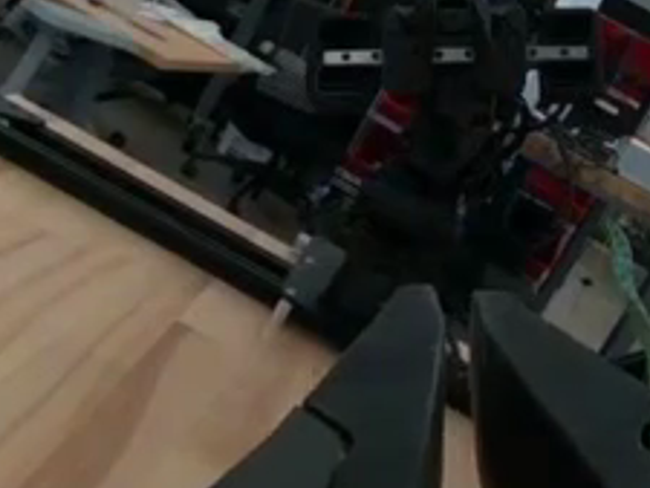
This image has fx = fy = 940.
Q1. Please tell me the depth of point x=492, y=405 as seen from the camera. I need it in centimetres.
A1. 9.4 centimetres.

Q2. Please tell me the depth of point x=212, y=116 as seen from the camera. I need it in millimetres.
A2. 4622 millimetres.

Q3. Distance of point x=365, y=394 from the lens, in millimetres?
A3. 78 millimetres.

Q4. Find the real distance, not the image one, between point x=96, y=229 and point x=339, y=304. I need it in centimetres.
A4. 20.5 centimetres.

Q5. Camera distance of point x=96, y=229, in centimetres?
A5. 74.8 centimetres.

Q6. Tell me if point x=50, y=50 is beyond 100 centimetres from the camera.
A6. Yep.

